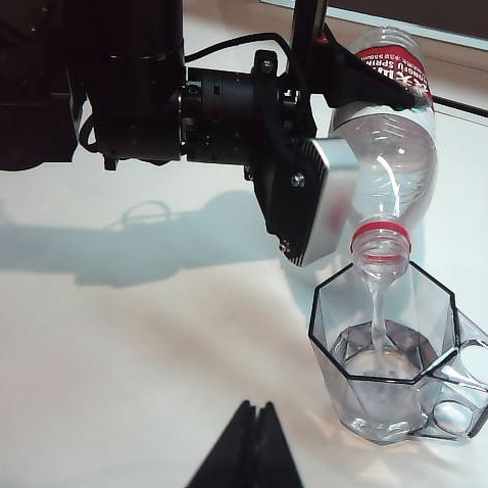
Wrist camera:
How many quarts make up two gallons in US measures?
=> Eight quarts
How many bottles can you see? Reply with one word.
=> One
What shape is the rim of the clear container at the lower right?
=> Its rim is a polygon with straight sides and distinct corners.
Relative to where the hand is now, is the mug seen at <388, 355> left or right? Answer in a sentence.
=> To grasp the mug seen at <388, 355>, the jaws have to slide right.
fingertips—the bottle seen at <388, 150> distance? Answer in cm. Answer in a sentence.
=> The straight-line distance between the gripper tips and the bottle seen at <388, 150> is 21.0 cm.
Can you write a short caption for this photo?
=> A black robot arm tips a bottle to pour its contents over a white table.
